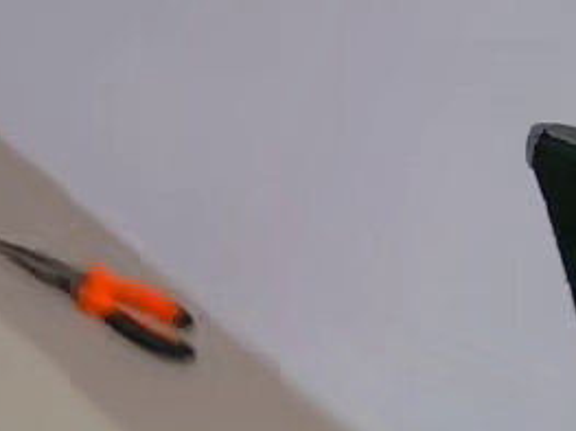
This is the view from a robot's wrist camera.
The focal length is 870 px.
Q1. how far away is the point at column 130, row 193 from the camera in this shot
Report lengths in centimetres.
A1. 69.7

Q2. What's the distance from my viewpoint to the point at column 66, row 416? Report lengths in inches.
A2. 18.9

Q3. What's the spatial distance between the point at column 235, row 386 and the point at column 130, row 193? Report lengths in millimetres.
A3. 179

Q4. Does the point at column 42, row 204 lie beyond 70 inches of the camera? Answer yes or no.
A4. No

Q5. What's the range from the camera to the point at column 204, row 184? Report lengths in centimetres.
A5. 67.5

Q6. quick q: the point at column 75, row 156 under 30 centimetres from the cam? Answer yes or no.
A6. No

